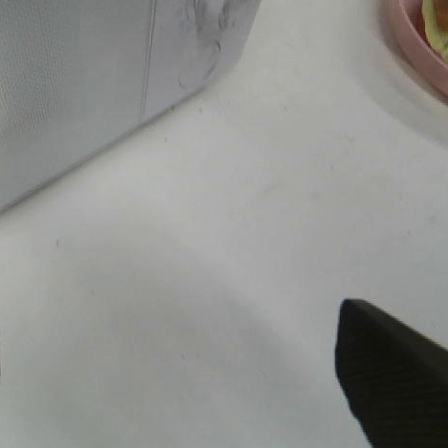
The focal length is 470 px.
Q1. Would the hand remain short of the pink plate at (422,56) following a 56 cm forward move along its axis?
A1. nope

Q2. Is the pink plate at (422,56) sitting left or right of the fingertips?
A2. Right, judging by the image.

